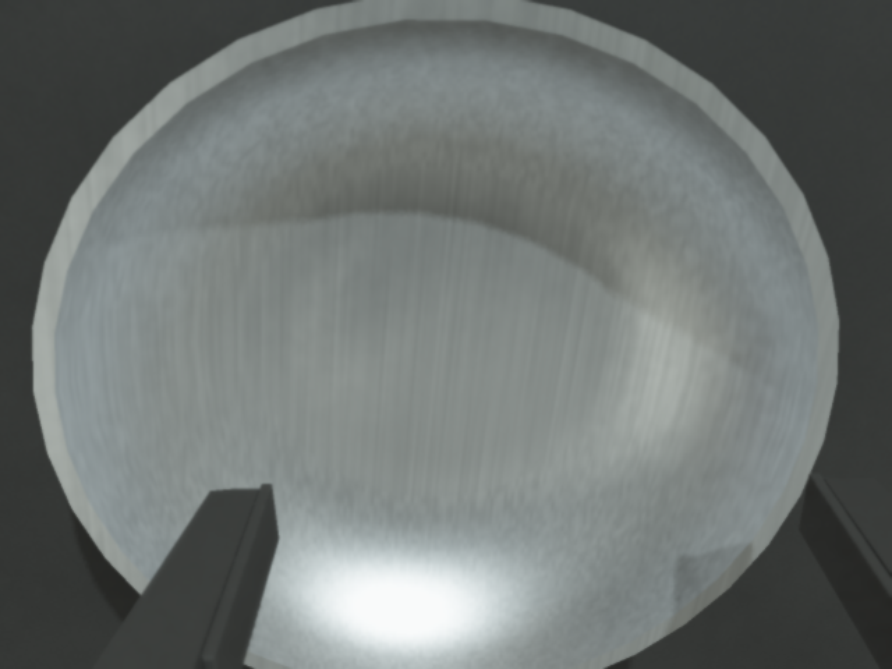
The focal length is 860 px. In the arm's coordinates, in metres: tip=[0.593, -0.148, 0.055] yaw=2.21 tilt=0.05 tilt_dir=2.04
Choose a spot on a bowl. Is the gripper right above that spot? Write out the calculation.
Bowl: pixel (443, 335)
Where the gripper would land: (508, 374)
Error right in the image ~ -0.011 m
Error up in the image ~ 0.008 m
Image right, in the arm's axes = (cos(yaw), sin(yaw)) = (cos(2.21), sin(2.21)) = (-0.597, 0.803)
Image up, in the arm's axes = (-sin(yaw), cos(yaw)) = (-0.803, -0.597)
Move = error right * image right + error up * image up = -0.011 * (-0.597, 0.803) + 0.008 * (-0.803, -0.597) = (0.000, -0.014) m
Target = tip + move = (0.593, -0.148) + (0.000, -0.014) = (0.593, -0.162) m
Distance to move = sqrt(0.000**2 + (-0.014)**2) = 0.014 m
Lined up (within 0.02 m)? 0.014 < 0.02, so yes
